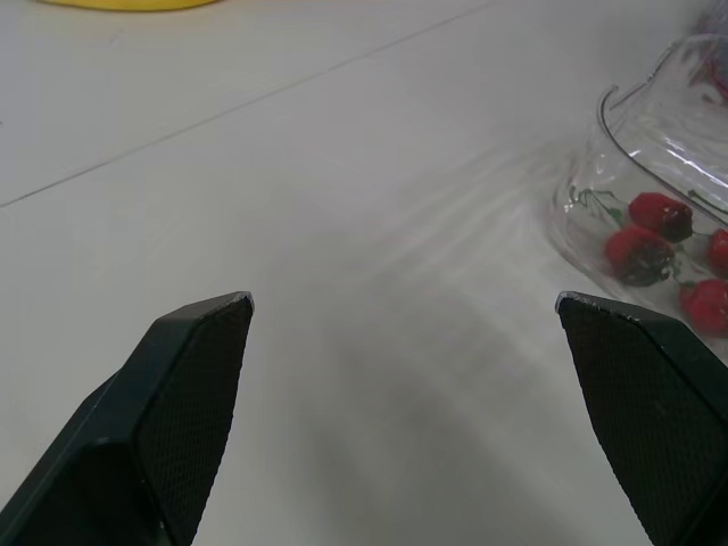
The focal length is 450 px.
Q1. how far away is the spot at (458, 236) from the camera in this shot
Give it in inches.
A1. 9.7in

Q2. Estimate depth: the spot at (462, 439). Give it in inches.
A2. 7.2in

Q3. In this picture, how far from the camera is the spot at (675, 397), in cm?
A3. 6.4cm

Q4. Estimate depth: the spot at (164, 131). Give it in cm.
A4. 26.7cm

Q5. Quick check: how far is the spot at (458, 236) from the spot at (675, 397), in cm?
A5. 18.5cm

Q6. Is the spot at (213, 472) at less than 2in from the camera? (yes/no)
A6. no

